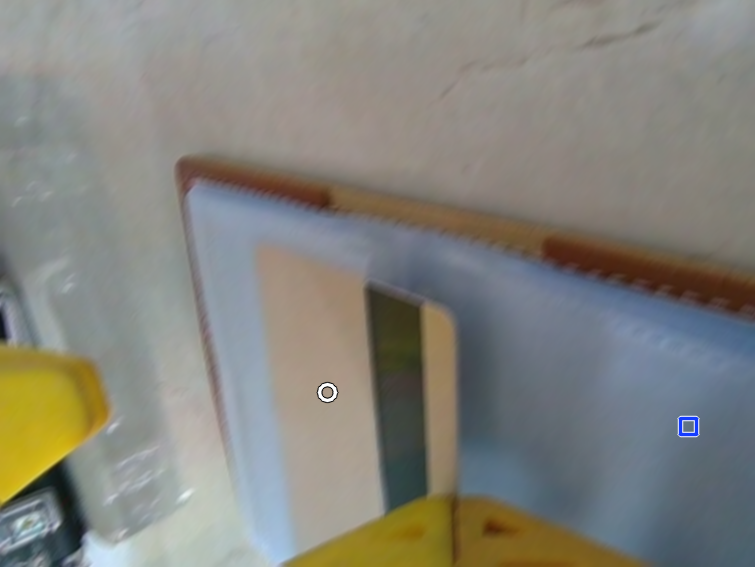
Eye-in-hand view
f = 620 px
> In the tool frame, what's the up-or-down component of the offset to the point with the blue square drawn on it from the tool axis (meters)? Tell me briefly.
That's 0.026 metres up, gripper frame.
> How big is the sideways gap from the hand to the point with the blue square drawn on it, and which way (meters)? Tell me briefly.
Around 0.028 metres to the right.
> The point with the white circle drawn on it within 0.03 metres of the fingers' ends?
no
